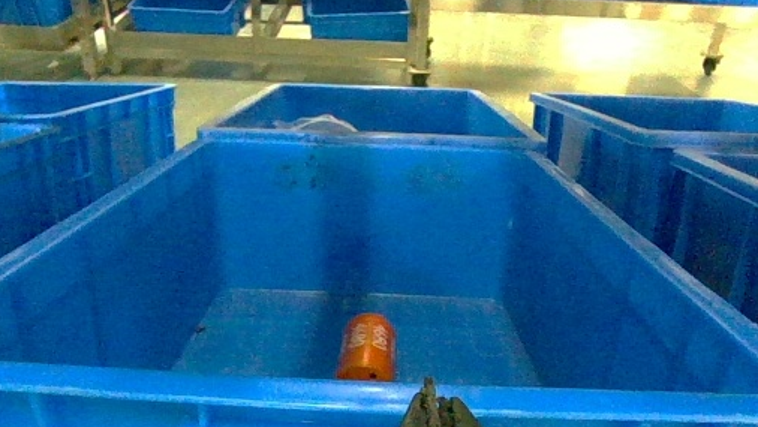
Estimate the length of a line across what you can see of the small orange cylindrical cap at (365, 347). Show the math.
Real span ≈ 4.0 cm
Edge pixels: (342, 347), (394, 347)
Span in pixels = 394 - 342 = 52 px
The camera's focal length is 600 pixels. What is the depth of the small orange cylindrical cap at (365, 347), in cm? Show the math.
Depth = focal length * real span / span in pixels = 600 * 4.0 / 52 = 46.2 cm
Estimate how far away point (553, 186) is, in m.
0.468
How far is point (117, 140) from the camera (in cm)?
80.7
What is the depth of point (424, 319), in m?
0.579
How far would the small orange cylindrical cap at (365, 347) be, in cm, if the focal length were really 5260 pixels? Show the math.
Depth = focal length * real span / span in pixels = 5260 * 4.0 / 52 = 404.6 cm
